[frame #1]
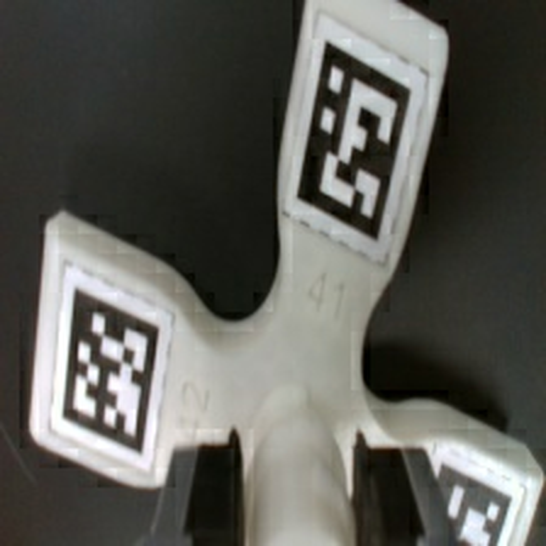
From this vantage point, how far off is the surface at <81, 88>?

Roughly 94 millimeters.

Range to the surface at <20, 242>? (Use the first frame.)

Roughly 99 millimeters.

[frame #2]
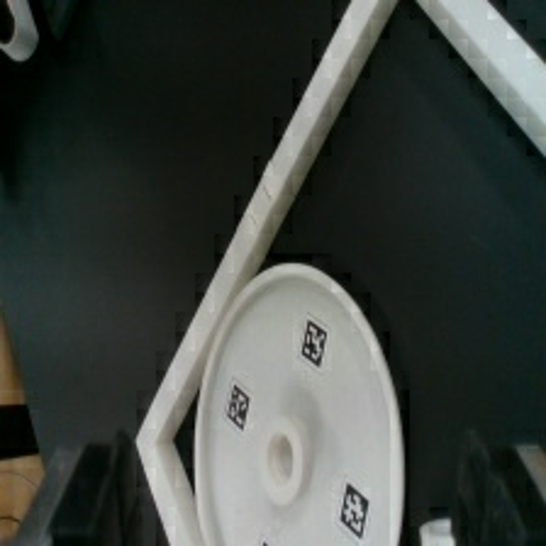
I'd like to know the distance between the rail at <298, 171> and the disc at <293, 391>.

Looks like 120 millimeters.

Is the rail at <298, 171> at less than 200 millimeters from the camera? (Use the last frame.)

no

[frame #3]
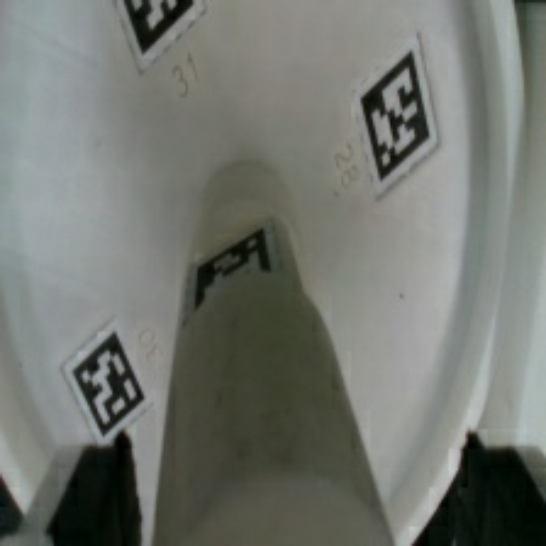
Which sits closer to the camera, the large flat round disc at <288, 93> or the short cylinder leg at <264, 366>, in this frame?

The short cylinder leg, I think.

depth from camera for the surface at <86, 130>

Around 132 millimeters.

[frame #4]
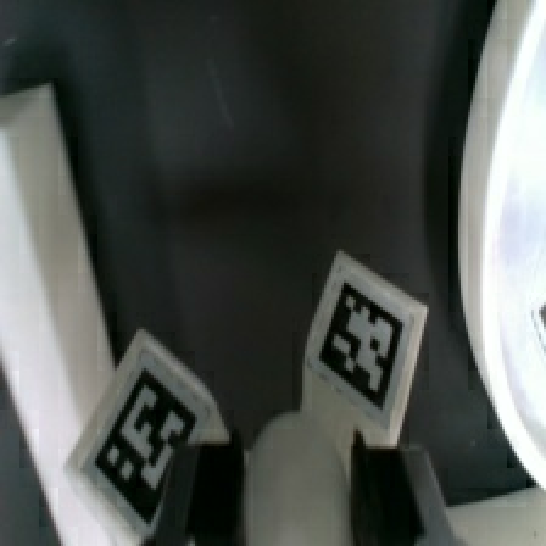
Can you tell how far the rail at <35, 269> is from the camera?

The depth is 125 millimeters.

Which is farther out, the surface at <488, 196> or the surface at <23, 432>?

I'd go with the surface at <23, 432>.

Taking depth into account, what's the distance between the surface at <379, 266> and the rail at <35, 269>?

Looks like 128 millimeters.

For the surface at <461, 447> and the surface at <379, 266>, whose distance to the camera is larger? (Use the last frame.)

The surface at <461, 447>.

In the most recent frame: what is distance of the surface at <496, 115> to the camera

About 132 millimeters from the camera.

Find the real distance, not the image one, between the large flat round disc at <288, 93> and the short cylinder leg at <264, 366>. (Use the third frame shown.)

roughly 81 millimeters

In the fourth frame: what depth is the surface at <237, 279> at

164 millimeters, roughly.

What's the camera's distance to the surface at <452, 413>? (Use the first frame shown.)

The surface at <452, 413> sits about 105 millimeters away.

